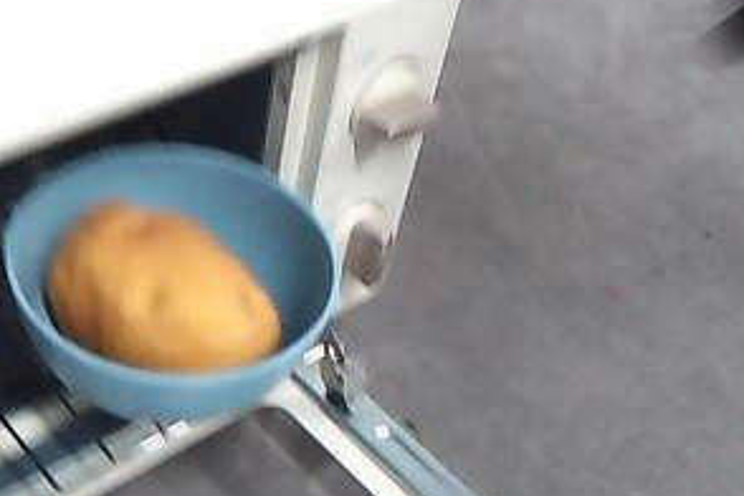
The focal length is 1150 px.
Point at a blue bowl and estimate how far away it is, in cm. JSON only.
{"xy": [231, 196], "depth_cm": 45.2}
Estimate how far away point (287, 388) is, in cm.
55.6
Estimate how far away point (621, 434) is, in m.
0.562
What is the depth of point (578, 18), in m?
0.821
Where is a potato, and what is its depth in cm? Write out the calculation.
Location: (153, 292)
Edges: (52, 266), (279, 317)
Span in pixels = √((279 - 52)² + (317 - 266)²) = 233 px
True span ≈ 8.7 cm
Distance from the camera = focal length × true span / span in pixels = 1150 × 8.7 / 233 = 42.9 cm
